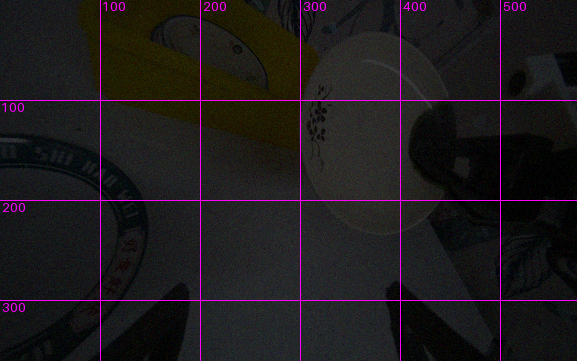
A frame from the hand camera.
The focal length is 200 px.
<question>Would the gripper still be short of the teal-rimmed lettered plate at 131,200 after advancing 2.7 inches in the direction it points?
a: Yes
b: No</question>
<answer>a: Yes</answer>
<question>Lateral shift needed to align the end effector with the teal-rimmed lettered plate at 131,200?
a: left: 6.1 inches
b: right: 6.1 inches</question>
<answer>a: left: 6.1 inches</answer>
